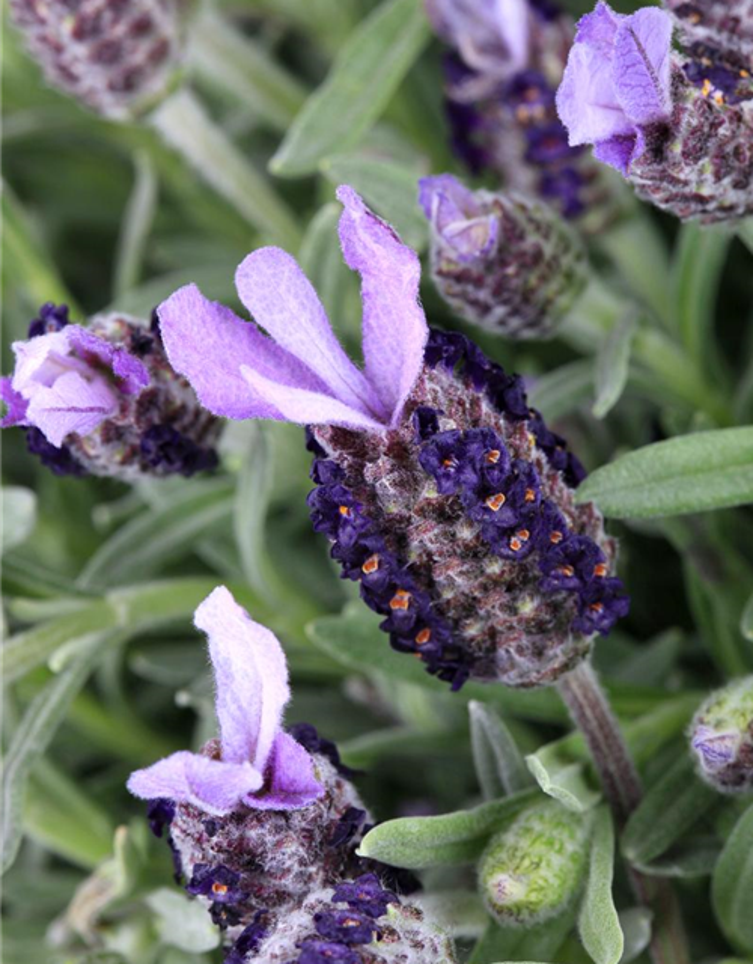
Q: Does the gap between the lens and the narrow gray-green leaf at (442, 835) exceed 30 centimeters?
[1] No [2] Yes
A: 1
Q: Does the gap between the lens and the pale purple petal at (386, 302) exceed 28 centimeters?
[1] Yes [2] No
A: 2
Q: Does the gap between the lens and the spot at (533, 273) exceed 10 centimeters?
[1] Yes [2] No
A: 1
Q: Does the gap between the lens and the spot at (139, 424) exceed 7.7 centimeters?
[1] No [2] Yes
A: 2
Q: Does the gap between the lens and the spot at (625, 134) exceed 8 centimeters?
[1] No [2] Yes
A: 2
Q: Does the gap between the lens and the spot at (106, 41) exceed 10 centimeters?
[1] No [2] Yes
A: 2
